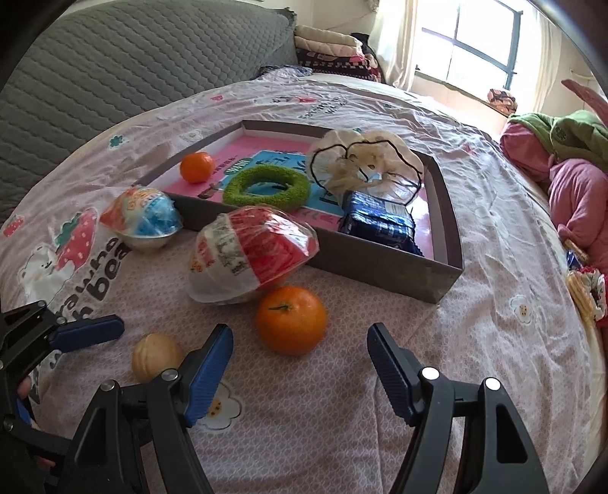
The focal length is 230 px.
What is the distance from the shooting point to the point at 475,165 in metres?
0.351

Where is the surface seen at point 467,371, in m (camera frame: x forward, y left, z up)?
(0.114, -0.109, -0.069)

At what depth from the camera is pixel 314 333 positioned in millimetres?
114

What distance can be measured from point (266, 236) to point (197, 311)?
0.071 m

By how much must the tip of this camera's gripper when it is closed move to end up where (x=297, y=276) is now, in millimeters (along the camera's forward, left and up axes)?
(31, 4, 29)

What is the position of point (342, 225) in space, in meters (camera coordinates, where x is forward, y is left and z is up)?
(0.170, -0.030, 0.030)

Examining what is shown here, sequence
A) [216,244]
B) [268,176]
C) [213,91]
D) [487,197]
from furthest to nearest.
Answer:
1. [213,91]
2. [487,197]
3. [268,176]
4. [216,244]

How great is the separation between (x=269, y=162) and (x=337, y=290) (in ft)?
0.648

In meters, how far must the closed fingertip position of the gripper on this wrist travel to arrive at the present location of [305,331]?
0.018

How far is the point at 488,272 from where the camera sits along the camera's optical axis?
17.6cm

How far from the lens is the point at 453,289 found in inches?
6.25

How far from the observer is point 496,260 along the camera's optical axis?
0.606ft

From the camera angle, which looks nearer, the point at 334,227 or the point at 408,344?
the point at 408,344

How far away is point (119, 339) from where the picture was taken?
12.1cm

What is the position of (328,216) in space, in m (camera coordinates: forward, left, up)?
(0.200, -0.024, 0.043)

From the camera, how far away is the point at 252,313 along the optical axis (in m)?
0.138

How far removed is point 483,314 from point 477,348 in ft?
0.122

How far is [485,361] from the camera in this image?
11.5cm

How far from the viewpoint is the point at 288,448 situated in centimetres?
9.2

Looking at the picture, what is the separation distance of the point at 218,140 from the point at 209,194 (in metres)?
0.132

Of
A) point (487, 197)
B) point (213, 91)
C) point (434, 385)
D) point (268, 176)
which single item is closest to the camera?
point (434, 385)

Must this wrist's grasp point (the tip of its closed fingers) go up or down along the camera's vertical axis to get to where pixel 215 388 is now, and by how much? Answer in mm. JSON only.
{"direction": "down", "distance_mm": 18}

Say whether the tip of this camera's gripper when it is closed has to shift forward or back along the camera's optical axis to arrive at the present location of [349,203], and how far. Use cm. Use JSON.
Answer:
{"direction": "forward", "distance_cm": 4.0}

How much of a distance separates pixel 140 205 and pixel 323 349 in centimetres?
16.2

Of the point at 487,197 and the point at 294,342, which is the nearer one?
the point at 294,342

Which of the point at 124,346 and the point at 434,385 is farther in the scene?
the point at 124,346

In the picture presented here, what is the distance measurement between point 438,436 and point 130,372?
16.2 cm
